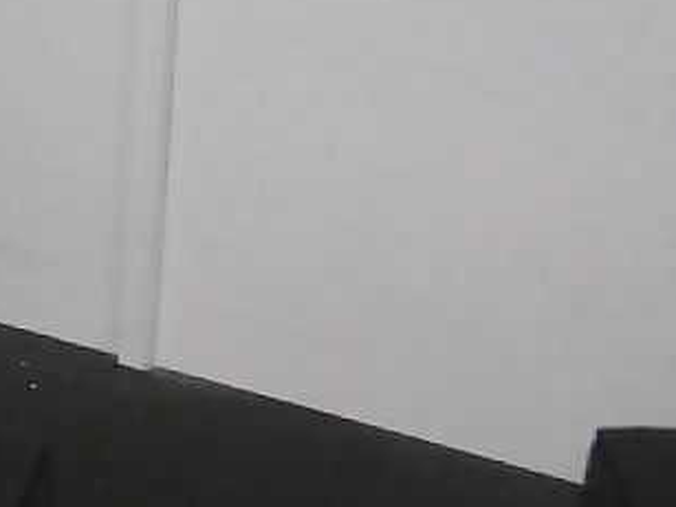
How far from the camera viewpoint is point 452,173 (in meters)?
0.75

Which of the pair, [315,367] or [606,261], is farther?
[315,367]

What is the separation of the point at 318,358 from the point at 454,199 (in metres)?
0.17

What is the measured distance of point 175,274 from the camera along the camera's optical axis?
852 millimetres

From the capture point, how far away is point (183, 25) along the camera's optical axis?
799 mm

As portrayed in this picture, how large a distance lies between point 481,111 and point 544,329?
0.15 m

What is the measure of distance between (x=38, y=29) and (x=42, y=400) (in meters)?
0.29

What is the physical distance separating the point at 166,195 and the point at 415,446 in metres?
0.27

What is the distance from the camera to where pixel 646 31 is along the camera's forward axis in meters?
0.68

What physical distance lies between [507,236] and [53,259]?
0.38 meters

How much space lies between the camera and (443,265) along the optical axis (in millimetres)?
766

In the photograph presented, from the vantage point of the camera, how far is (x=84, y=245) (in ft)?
2.88

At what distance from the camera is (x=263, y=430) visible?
2.584ft

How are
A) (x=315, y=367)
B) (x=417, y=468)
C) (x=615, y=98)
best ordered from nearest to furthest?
(x=615, y=98) → (x=417, y=468) → (x=315, y=367)

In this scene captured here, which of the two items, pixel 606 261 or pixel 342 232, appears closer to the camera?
pixel 606 261

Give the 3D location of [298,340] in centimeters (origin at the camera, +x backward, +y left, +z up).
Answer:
(-82.4, 3.0, -6.6)

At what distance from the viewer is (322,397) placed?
32.57 inches

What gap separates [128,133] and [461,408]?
32.7 centimetres

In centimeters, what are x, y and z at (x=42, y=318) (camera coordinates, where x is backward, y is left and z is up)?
(-91.1, 24.7, -5.4)

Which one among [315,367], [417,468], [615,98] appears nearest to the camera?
[615,98]

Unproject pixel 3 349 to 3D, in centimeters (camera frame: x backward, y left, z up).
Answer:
(-87.7, 26.9, -7.7)

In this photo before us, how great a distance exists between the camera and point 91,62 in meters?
0.83

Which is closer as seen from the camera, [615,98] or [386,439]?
[615,98]
